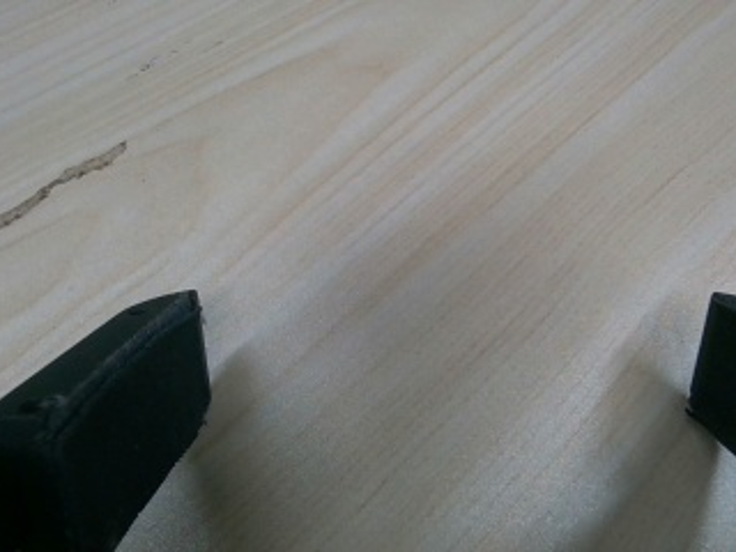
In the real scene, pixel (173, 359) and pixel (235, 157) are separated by 0.068 m, point to point.
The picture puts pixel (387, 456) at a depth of 0.096 m.
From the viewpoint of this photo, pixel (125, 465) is 0.065 m away.
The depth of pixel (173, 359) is 0.076 m.
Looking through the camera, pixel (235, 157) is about 0.130 m away.
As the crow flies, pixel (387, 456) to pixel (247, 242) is 0.058 m.
